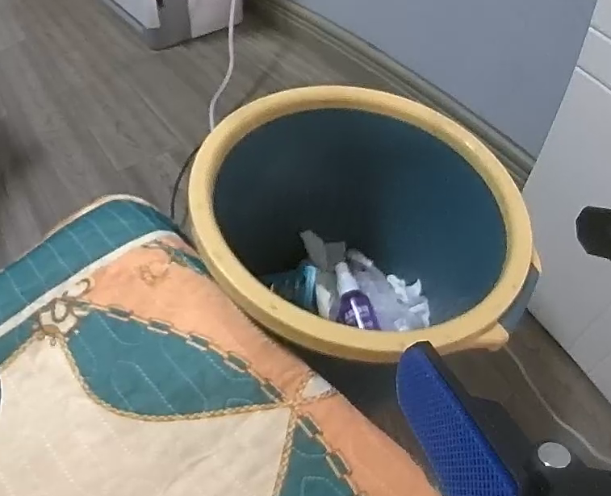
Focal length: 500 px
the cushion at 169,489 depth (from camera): 24.7 centimeters
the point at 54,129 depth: 78.1 centimeters
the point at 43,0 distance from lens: 113.6 centimeters
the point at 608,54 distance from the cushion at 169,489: 49.1 centimeters
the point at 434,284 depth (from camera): 49.1 centimeters
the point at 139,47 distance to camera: 96.3 centimeters
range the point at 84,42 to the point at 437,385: 113.4 centimeters
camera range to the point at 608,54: 37.5 centimeters
